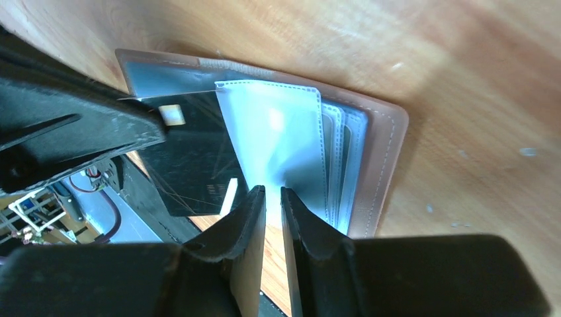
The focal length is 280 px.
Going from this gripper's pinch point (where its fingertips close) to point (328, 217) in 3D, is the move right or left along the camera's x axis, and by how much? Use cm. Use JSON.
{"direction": "right", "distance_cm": 3.1}

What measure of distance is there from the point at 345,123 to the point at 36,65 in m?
0.132

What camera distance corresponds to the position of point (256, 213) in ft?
0.344

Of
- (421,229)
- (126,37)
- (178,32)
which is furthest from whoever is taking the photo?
(126,37)

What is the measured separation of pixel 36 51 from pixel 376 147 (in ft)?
0.503

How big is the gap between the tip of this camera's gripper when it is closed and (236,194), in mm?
23

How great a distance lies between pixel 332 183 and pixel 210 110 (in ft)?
0.215

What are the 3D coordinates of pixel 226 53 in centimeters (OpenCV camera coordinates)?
(-2.5, -5.0, 13.6)

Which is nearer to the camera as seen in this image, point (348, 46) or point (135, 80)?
point (348, 46)

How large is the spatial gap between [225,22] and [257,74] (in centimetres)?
2.7

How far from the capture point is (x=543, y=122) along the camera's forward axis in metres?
0.077

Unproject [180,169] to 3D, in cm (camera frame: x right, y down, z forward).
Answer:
(-5.3, 0.7, 15.5)

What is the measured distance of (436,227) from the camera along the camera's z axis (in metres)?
0.117

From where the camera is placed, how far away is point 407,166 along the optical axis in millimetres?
110

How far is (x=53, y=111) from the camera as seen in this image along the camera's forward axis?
0.121 meters

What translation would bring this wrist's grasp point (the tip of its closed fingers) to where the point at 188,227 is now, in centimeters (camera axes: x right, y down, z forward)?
(-8.9, 5.7, 15.1)

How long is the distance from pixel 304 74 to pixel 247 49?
30 mm

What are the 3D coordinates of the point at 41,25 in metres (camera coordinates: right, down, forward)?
(-0.215, -0.120, 0.256)

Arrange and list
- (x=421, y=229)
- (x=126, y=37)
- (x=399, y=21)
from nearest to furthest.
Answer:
(x=399, y=21)
(x=421, y=229)
(x=126, y=37)

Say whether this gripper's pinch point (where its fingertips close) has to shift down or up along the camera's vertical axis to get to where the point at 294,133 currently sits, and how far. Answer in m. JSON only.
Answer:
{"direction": "up", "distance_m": 0.028}

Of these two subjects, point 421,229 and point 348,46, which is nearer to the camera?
point 348,46

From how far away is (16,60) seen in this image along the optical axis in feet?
0.386

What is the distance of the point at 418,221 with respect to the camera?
0.121 m

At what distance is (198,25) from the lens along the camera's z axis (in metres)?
0.137

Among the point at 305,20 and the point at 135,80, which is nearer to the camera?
the point at 305,20

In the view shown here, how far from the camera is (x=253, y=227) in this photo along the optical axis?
93 mm

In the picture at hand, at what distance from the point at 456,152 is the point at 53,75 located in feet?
0.536
